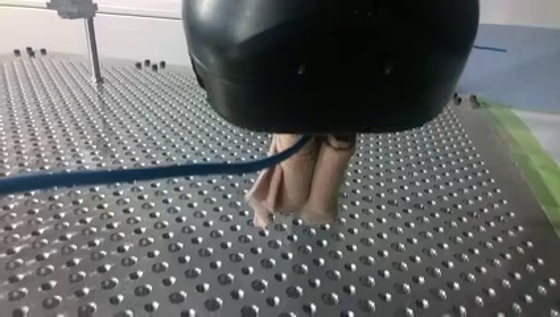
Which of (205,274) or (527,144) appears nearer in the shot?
(205,274)

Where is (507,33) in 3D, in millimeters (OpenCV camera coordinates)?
(547, -336, 986)

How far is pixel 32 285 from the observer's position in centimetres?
21.9

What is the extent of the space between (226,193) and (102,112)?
0.242 metres

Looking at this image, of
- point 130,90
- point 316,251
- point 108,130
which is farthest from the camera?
point 130,90

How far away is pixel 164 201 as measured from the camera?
1.006 feet

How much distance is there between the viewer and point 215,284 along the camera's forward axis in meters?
0.228

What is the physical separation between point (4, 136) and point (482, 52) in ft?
2.863

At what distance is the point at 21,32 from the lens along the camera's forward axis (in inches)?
47.81

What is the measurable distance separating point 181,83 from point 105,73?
136 mm

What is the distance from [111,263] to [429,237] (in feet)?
0.694

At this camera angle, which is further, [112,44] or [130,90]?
[112,44]

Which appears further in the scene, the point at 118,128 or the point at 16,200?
the point at 118,128

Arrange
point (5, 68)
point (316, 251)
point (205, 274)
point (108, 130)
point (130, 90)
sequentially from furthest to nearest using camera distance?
1. point (5, 68)
2. point (130, 90)
3. point (108, 130)
4. point (316, 251)
5. point (205, 274)

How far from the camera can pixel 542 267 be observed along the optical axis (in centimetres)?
26.0

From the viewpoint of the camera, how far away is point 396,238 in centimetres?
27.9

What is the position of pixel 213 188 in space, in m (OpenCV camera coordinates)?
(-0.058, 0.014, 0.326)

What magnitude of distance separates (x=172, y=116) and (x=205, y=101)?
0.076 m

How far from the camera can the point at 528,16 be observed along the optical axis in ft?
3.779

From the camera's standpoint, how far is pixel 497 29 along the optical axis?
1017mm

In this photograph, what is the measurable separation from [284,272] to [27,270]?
0.148 metres

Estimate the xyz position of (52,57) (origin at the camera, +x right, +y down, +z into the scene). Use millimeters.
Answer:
(-413, -202, 715)

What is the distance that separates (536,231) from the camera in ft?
0.982
